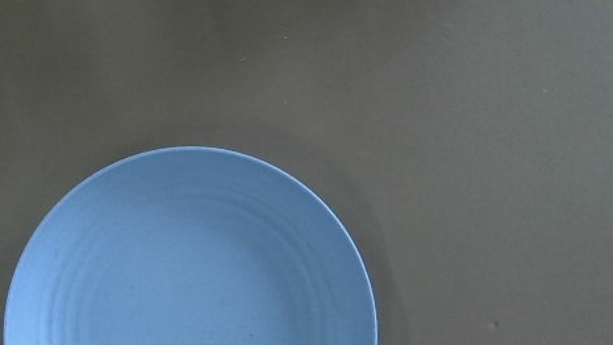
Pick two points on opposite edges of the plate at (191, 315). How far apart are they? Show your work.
True size ~ 22.9 cm
Opposite edges: (4, 335), (376, 335)
Size in pixels = 376 - 4 = 372 px
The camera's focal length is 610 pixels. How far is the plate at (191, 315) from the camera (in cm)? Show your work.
Depth = focal length * true size / size in pixels = 610 * 22.9 / 372 = 37.6 cm
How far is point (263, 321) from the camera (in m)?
0.393
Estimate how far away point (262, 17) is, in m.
0.412
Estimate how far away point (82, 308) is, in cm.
39.4
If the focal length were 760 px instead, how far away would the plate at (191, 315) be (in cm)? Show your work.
Depth = focal length * true size / size in pixels = 760 * 22.9 / 372 = 46.8 cm
